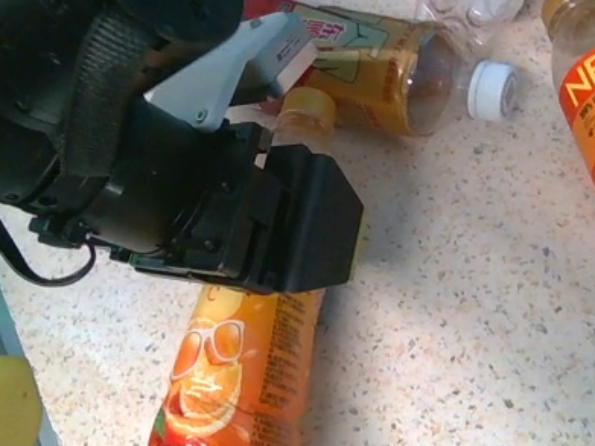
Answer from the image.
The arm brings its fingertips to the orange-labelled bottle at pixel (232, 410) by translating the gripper 4 centimeters left, 11 centimeters down and 9 centimeters forward.
